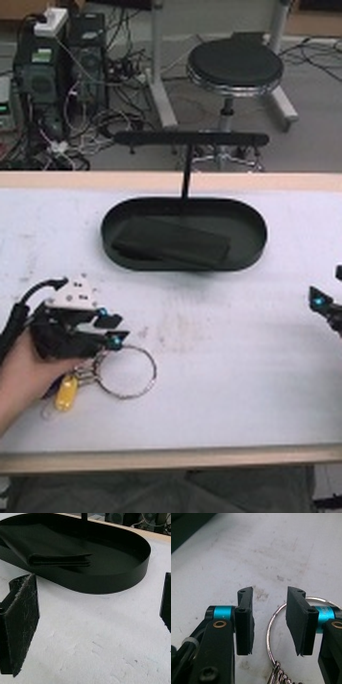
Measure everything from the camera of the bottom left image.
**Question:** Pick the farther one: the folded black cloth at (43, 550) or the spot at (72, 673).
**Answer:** folded black cloth at (43, 550)

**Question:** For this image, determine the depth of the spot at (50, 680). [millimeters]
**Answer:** 183

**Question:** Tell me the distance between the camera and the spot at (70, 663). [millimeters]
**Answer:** 196

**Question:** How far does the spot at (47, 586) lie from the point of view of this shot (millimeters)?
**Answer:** 289

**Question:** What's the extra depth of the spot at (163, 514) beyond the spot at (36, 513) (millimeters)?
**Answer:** 1243

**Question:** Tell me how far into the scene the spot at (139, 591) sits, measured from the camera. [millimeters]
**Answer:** 276

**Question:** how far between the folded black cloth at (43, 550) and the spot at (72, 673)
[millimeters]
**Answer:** 159

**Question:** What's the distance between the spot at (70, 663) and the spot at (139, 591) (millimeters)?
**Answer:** 136

